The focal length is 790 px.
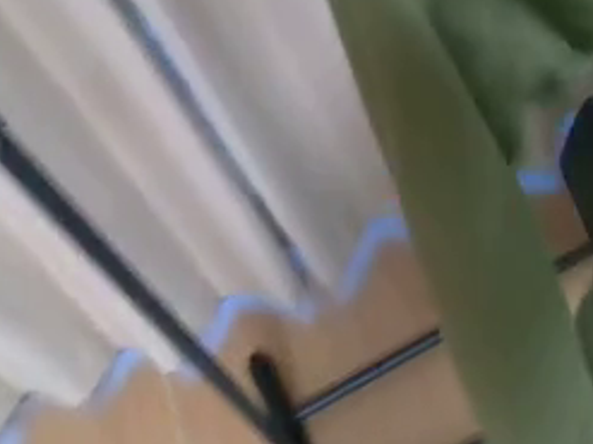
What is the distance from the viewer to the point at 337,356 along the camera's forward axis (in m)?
1.20

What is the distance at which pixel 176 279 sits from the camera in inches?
42.68

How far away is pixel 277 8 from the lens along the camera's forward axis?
0.79 m

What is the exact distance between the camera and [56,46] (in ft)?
2.43

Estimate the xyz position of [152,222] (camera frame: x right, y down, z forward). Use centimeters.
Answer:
(-18.5, -0.2, 98.2)

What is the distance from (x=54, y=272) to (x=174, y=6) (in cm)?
40.8

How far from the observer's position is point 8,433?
4.298 feet

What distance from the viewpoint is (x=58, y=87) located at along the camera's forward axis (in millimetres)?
788

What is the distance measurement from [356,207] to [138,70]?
42.8 centimetres

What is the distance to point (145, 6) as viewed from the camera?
0.71 m

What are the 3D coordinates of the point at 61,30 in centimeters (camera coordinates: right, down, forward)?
(-22.8, -18.6, 72.3)

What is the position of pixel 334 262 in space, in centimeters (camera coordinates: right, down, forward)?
(5.2, 5.7, 115.9)

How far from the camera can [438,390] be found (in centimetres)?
112.4

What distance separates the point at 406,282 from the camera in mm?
1231
